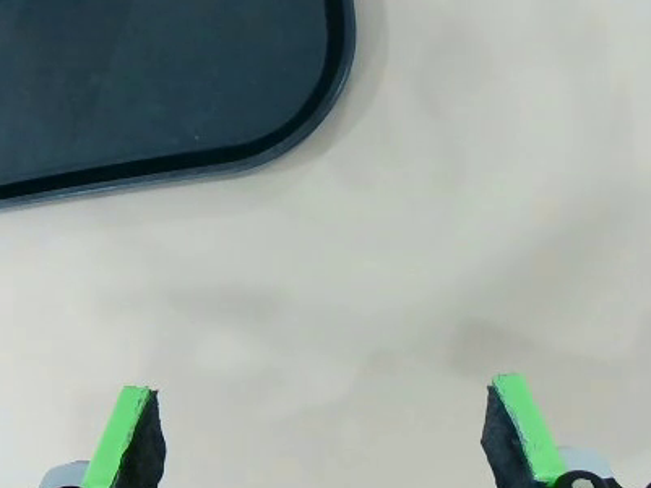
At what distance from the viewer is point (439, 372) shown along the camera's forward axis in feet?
0.773

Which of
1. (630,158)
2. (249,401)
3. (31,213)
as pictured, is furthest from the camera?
(31,213)

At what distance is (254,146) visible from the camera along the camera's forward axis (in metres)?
0.248

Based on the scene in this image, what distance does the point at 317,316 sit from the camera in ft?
0.810

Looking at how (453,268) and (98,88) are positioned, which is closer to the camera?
(453,268)

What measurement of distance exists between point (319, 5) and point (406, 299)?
13.4cm

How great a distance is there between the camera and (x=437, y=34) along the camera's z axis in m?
0.238

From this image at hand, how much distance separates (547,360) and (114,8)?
263 mm

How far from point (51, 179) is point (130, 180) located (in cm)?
5.5

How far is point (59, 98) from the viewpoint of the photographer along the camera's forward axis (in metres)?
0.275

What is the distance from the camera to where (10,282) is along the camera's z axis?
0.928ft

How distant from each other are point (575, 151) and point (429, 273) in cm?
7.9

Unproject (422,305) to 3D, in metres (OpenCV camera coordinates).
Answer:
(0.040, 0.025, 0.237)

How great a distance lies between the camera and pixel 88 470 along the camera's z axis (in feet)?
0.329

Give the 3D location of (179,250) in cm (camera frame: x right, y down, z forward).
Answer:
(-6.6, 0.3, 26.1)

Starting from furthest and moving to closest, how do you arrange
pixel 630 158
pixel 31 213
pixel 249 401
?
pixel 31 213
pixel 249 401
pixel 630 158

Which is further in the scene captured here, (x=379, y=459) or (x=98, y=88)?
(x=98, y=88)

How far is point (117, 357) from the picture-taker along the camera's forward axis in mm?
268

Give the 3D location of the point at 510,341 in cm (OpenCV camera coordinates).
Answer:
(7.5, 4.0, 22.9)

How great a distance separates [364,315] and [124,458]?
14.8cm

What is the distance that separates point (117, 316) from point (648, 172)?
24.7 cm

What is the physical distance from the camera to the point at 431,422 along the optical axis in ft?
0.774

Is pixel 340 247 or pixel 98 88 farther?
pixel 98 88
